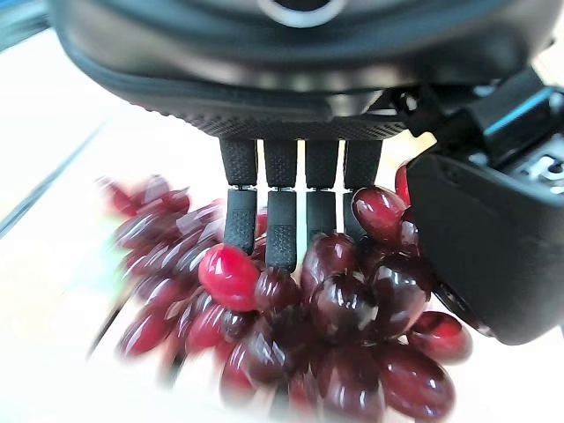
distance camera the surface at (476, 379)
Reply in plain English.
The surface at (476, 379) is at a depth of 0.11 meters.

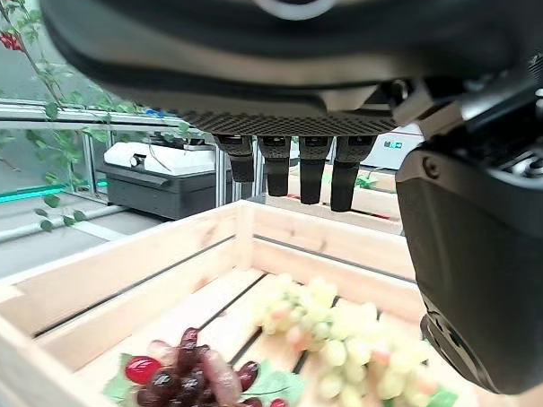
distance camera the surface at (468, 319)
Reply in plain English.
The surface at (468, 319) is at a depth of 0.07 meters.

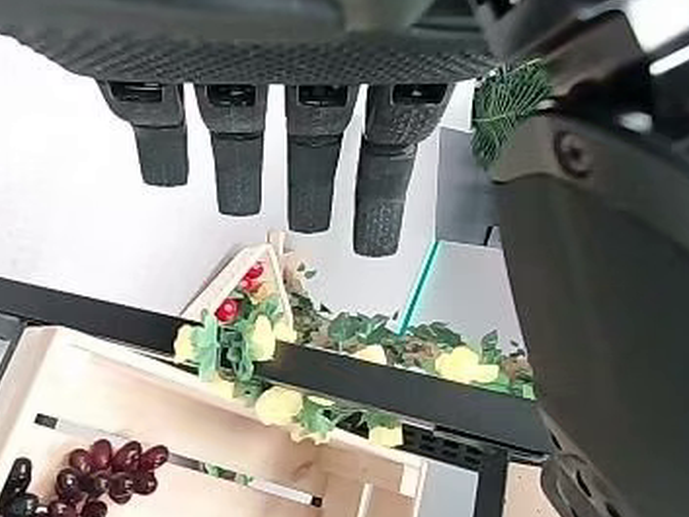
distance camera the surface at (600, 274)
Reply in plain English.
The surface at (600, 274) is at a depth of 0.07 meters.

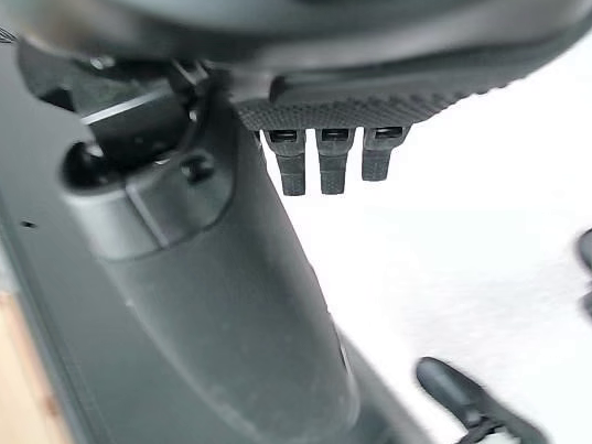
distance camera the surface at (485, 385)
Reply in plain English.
The surface at (485, 385) is at a depth of 0.47 meters.

